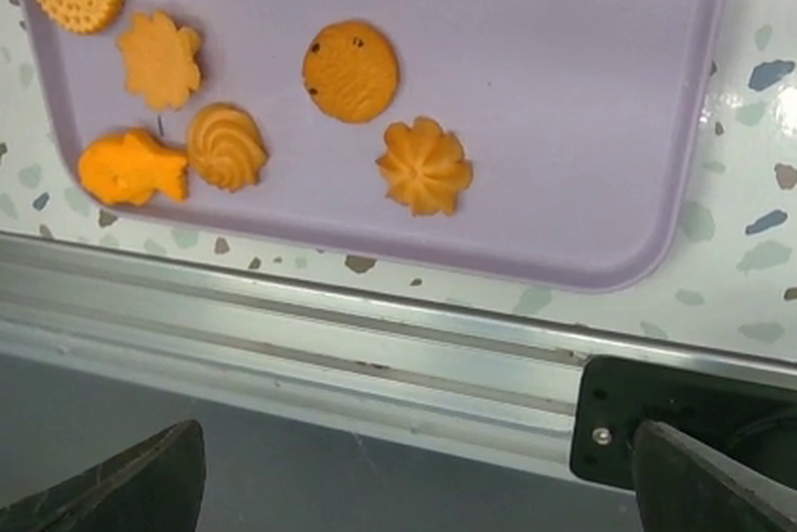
Q: What advance is still needed to bring the fingertips level with the lilac tray near 553,40 (centimetres)?
A: 19.3
Q: State the lateral offset of the lilac tray near 553,40 with respect to the gripper tips. (in centimetres) Positive means left.
A: -5.1
